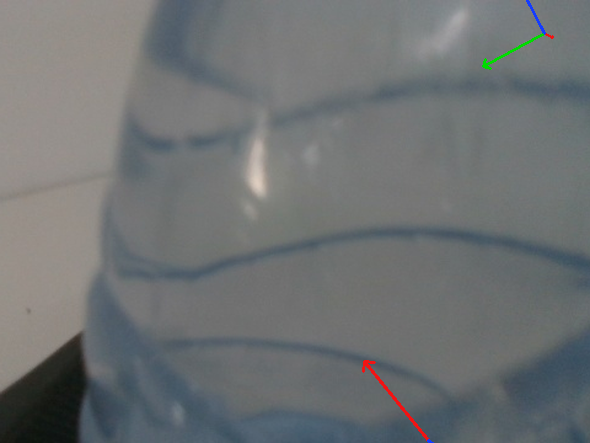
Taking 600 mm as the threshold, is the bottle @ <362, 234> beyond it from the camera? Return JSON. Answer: {"value": false}
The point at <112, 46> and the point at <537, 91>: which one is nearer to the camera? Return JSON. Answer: {"value": "point at <112, 46>"}
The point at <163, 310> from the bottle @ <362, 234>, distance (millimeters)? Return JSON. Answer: {"value_mm": 110}
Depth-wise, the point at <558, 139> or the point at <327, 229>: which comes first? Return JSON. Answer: {"value": "point at <327, 229>"}
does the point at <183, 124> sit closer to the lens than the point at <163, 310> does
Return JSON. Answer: {"value": false}
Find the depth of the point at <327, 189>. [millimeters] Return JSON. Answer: {"value_mm": 307}
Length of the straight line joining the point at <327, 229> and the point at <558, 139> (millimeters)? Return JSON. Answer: {"value_mm": 155}
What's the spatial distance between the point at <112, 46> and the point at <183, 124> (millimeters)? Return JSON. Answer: {"value_mm": 57}
